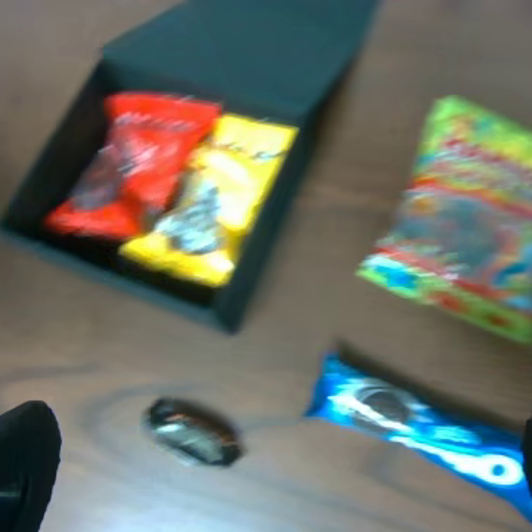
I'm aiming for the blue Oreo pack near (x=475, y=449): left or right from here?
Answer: right
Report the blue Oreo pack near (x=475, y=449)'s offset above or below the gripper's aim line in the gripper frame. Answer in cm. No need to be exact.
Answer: 18 down
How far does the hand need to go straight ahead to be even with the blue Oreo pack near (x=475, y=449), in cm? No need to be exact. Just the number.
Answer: 18
